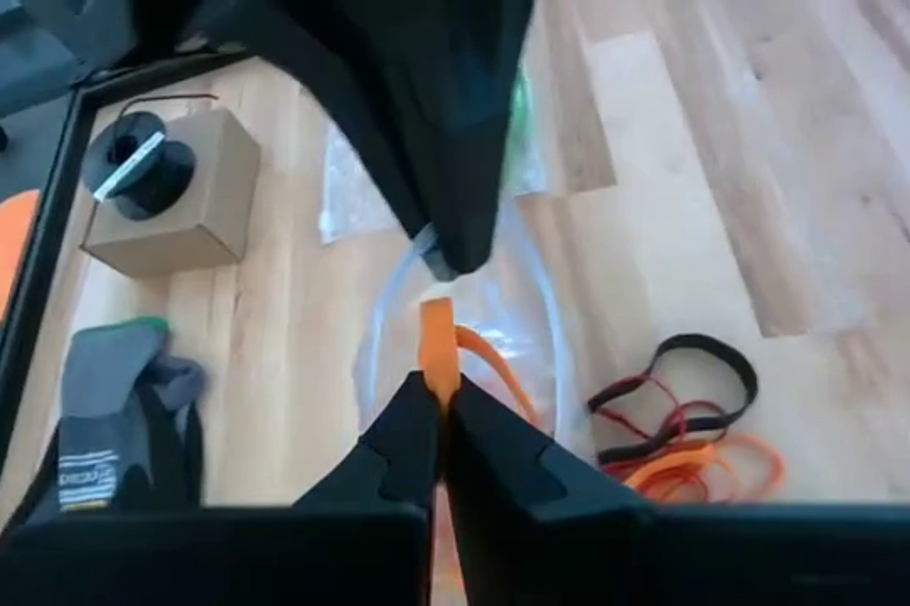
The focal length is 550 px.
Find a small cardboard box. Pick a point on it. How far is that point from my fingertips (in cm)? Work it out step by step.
Where the fingertips would meet: pixel (440, 403), depth ≈ 11.0 cm
Small cardboard box: pixel (192, 238), depth ≈ 37.2 cm
Ahead = object depth - fingertip depth = 37.2 - 11.0 = 26.2 cm
Right of the fingertips ≈ -14.4 cm
Down from the fingertips ≈ -6.7 cm
Distance = √(ahead² + right² + down²) = √(26.2² + (-14.4)² + (-6.7)²) = 30.6 cm
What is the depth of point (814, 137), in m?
0.299
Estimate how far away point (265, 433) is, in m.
0.336
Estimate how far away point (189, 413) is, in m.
0.351
